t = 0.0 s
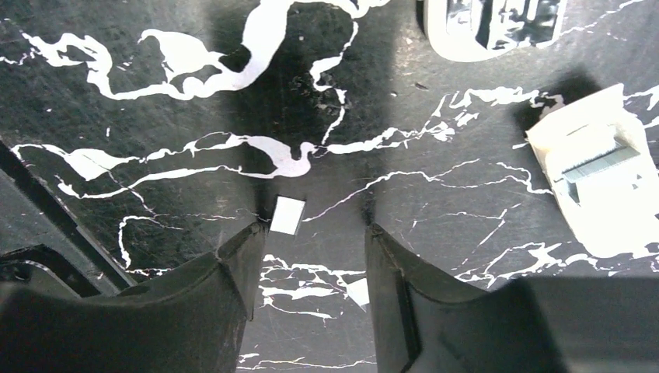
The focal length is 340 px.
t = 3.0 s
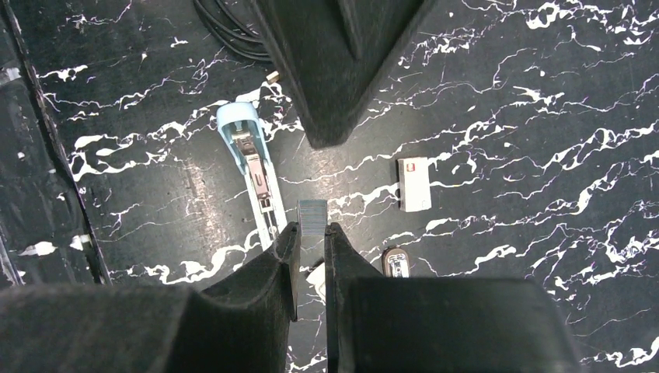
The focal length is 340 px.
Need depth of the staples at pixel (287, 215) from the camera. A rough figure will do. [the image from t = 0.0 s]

0.15 meters

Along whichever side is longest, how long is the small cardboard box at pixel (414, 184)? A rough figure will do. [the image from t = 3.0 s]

0.06 meters

